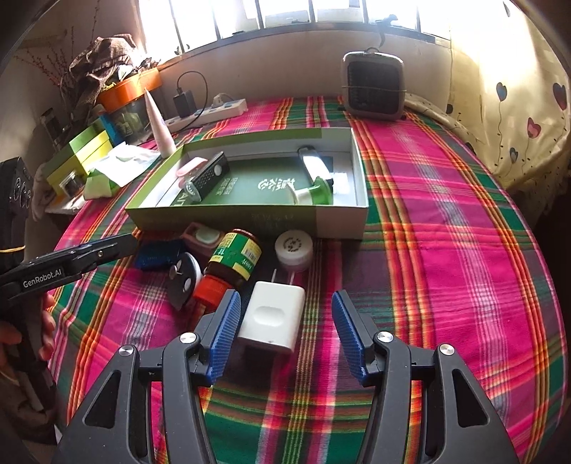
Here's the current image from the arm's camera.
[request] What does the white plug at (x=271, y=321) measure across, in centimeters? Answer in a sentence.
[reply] The white plug at (x=271, y=321) has a width of 3.3 centimeters.
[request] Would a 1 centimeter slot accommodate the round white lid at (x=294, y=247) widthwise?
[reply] No.
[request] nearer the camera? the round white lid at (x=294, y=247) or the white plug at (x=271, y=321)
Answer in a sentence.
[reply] Comparing how far the round white lid at (x=294, y=247) and the white plug at (x=271, y=321) are from the camera, the nearer is the white plug.
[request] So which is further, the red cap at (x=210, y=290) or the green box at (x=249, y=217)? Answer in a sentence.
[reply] Between the red cap at (x=210, y=290) and the green box at (x=249, y=217), the more distant from the lens is the green box.
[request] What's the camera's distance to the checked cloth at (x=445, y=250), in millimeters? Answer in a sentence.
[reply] Seen from the camera, the checked cloth at (x=445, y=250) lies at a depth of 150 millimeters.
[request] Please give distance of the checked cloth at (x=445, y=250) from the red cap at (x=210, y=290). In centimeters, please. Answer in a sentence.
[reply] The distance from the checked cloth at (x=445, y=250) to the red cap at (x=210, y=290) is 18.7 centimeters.
